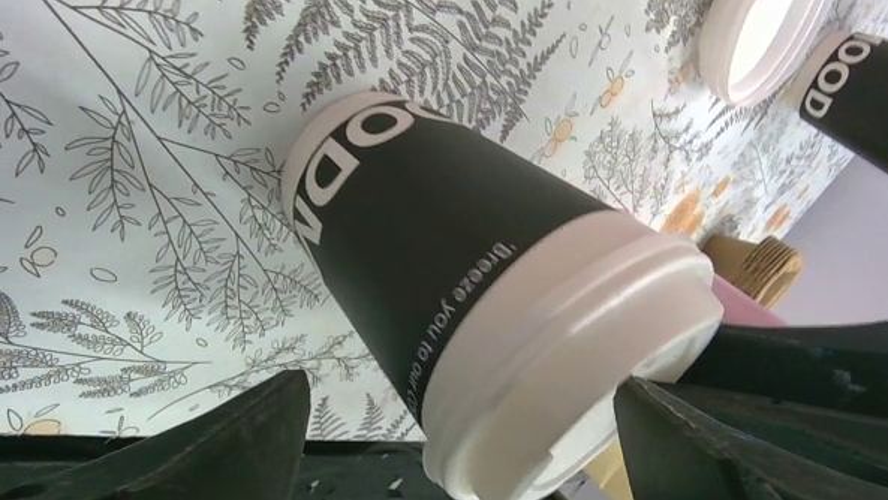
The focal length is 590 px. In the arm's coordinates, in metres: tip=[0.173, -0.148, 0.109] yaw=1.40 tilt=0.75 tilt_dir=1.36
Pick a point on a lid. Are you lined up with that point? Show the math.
Lid: pixel (767, 14)
Where the gripper would land if lowered vertically: (317, 249)
Gap right in the picture: about 0.288 m
Gap up in the picture: about -0.019 m, after correcting for the viewing angle (in raw pixels, the point is above the landing spot)
Picture right, in the arm's axes = (cos(yaw), sin(yaw)) = (cos(1.40), sin(1.40)) = (0.170, 0.985)
Picture up, in the arm's axes = (-sin(yaw), cos(yaw)) = (-0.985, 0.170)
Move = gap right * picture right + gap up * picture up = 0.288 * (0.170, 0.985) + (-0.019) * (-0.985, 0.170) = (0.068, 0.280) m
Target = tip + move = (0.173, -0.148) + (0.068, 0.280) = (0.241, 0.132) m
Length of the move = sqrt(0.068^2 + 0.280^2) = 0.288 m
Lined up (within 0.02 m)? 0.288 >= 0.02, so no
